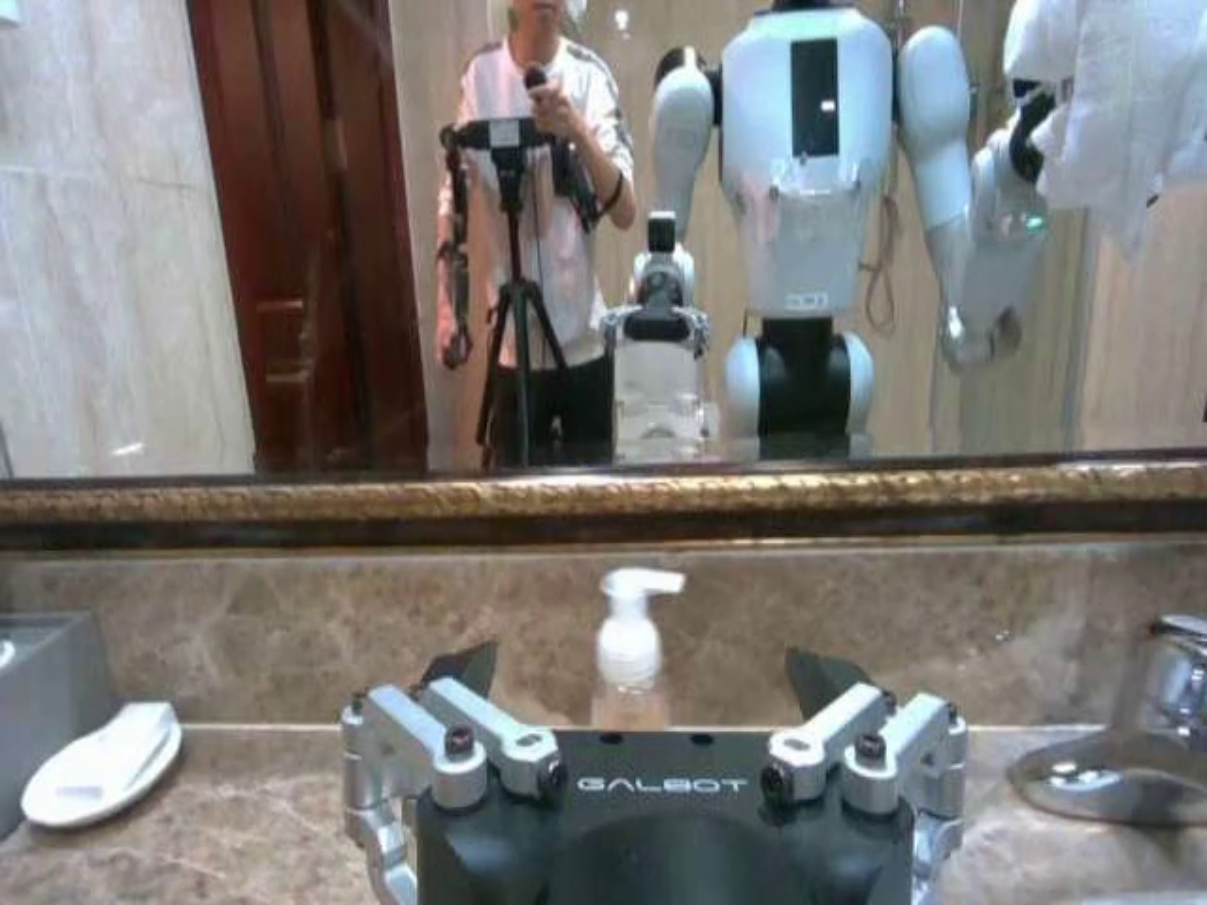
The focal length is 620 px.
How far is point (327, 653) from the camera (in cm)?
53.6
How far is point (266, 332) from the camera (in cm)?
162.1
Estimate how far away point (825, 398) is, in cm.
101.9
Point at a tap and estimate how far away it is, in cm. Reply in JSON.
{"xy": [1138, 772], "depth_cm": 40.2}
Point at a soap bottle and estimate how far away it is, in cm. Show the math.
Position in the image: (630, 702)
Opposite edges: (597, 646), (660, 653)
Apparent span = √((660 − 597)² + (653 − 646)²) = 63 px
Physical span ≈ 4.1 cm
Depth = focal length × physical span ÷ apparent span = 620 × 4.1 ÷ 63 = 40.3 cm
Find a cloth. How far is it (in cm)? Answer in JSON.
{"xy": [555, 246], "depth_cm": 149.1}
